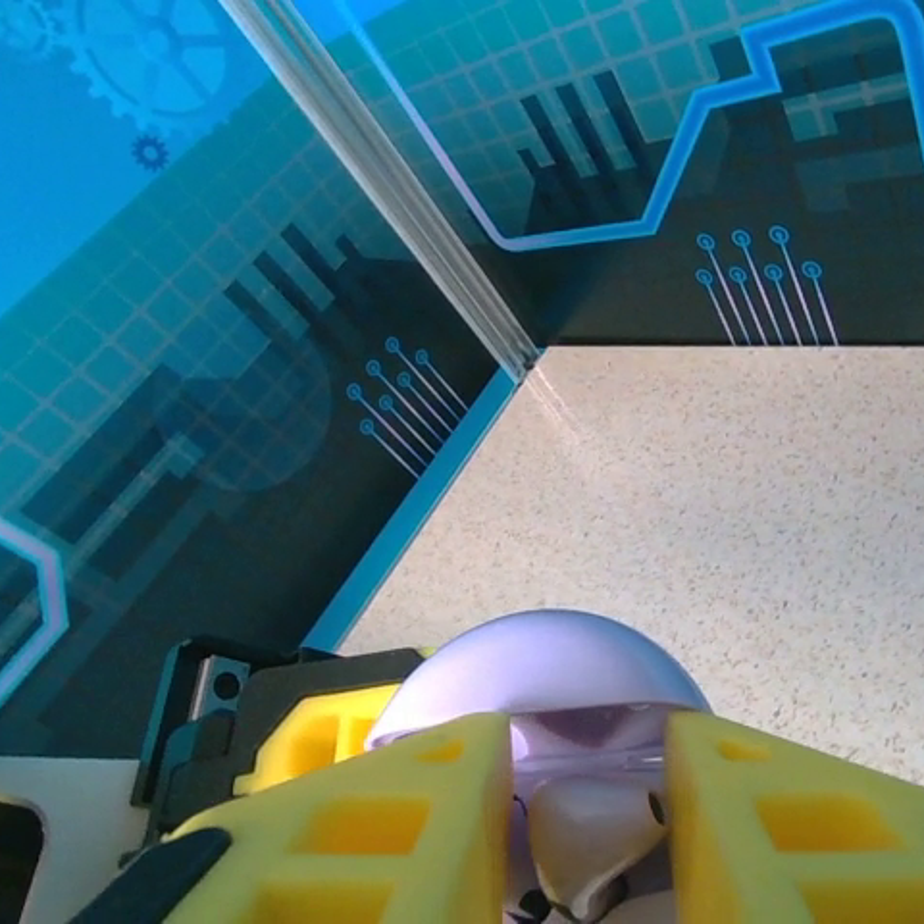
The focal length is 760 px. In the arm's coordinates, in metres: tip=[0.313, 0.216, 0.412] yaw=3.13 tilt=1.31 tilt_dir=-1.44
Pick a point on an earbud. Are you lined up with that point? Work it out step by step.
Earbud: pixel (582, 838)
Spot straight below the gripper: (585, 749)
Error right in the picture ≈ -0.003 m
Error up in the picture ≈ -0.009 m
Picture right, in the arm's axes = (cos(yaw), sin(yaw)) = (cos(3.13), sin(3.13)) = (-1.000, 0.012)
Picture up, in the arm's axes = (-sin(yaw), cos(yaw)) = (-0.012, -1.000)
Move = error right × picture right + error up × picture up = -0.003 × (-1.000, 0.012) + (-0.009) × (-0.012, -1.000) = (0.003, 0.009) m
Goal = tip + move = (0.313, 0.216) + (0.003, 0.009) = (0.316, 0.225) m
Distance to move = √(0.003² + 0.009²) = 0.009 m
Lined up (within 0.02 m)? 0.009 < 0.02, so yes
